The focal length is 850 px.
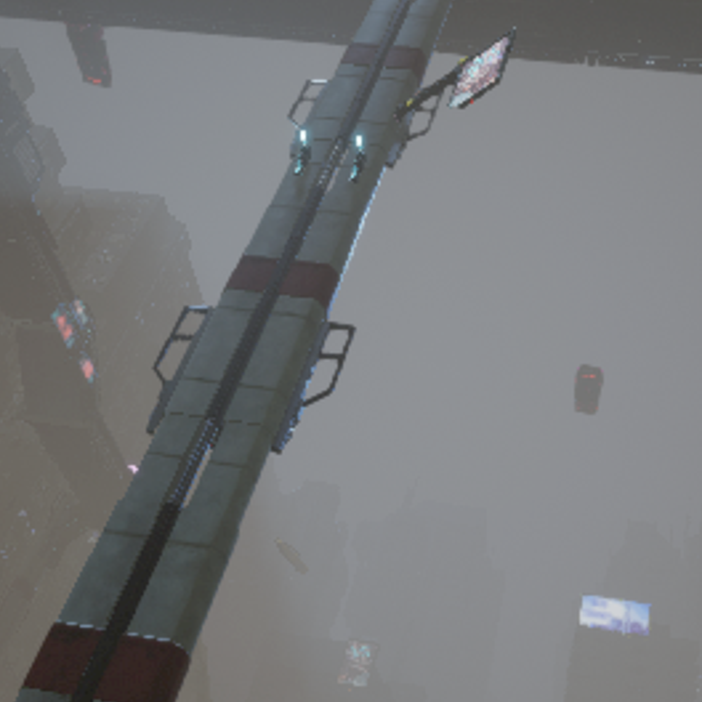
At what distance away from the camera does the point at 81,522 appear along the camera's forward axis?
6913 cm

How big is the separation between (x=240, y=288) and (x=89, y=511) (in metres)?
54.5

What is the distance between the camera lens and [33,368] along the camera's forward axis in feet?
200

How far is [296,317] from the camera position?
58.6 ft

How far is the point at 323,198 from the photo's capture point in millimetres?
20845

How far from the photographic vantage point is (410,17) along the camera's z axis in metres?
26.4

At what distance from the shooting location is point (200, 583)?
13590mm

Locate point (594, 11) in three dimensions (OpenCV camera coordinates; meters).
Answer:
(9.77, -12.70, 36.07)

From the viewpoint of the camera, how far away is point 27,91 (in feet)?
239

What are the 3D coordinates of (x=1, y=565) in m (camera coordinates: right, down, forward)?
(-27.81, 17.86, 70.18)

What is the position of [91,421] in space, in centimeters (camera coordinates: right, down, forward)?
(-1724, 549, 6065)

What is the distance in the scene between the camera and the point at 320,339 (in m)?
17.8

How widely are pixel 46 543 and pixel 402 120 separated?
53.6 m

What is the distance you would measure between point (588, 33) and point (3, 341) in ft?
167

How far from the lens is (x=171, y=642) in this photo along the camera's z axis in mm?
12770

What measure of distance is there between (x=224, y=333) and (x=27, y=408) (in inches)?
1898
